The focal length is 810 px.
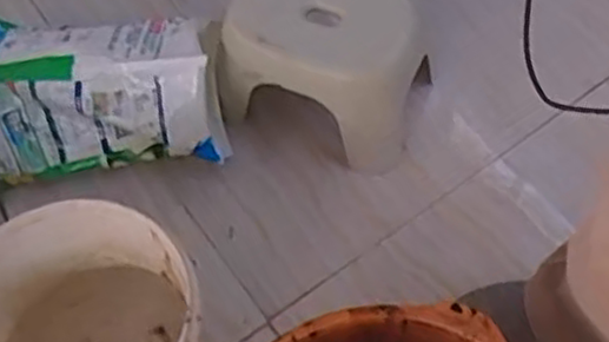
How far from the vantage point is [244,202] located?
122.7cm

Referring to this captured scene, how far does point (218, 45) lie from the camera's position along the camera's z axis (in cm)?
123.4

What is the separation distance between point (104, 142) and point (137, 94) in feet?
0.30

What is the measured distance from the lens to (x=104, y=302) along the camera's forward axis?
44.43 inches

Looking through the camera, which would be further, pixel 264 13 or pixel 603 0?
pixel 603 0

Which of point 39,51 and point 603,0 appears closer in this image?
point 39,51

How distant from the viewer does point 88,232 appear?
99.2 cm

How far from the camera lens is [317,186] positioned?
4.009 ft

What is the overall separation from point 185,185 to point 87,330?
0.25 m

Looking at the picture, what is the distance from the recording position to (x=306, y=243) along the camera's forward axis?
1.18m

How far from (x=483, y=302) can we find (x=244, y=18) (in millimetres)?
515

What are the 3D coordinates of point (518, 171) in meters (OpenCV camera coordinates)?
(0.324, 0.001, 1.210)

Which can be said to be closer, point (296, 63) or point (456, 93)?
point (296, 63)

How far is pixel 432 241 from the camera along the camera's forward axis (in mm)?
1181

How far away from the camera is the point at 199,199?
122.8 cm

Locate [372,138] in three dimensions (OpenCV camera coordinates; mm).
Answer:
(103, -49, 1220)

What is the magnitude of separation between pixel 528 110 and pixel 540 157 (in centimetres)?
8.1

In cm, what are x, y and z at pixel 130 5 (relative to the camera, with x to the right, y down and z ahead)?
(-30.7, -29.3, 144.9)

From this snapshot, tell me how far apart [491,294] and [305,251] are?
26.9 cm

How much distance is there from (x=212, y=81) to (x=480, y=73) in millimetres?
415

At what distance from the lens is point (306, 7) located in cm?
116.3
